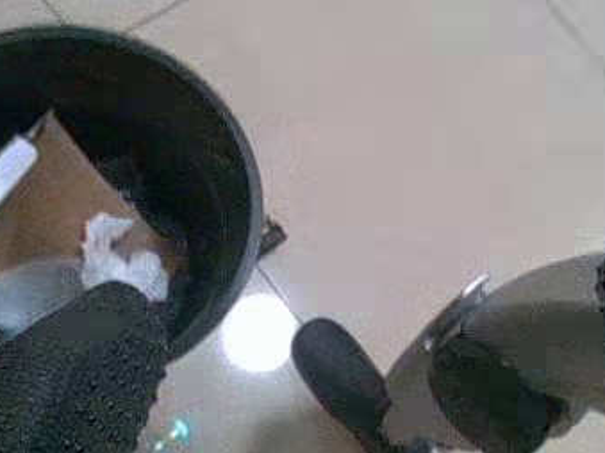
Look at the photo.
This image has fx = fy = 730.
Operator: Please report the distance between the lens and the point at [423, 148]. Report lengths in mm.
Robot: 797 millimetres
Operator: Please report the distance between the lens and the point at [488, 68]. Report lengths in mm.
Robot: 843 millimetres
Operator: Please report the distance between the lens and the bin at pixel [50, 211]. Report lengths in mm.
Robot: 564 millimetres
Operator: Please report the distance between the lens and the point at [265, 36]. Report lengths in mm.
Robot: 791 millimetres
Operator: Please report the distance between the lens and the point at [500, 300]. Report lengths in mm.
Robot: 364 millimetres
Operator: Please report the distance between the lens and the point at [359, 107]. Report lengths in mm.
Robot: 794 millimetres
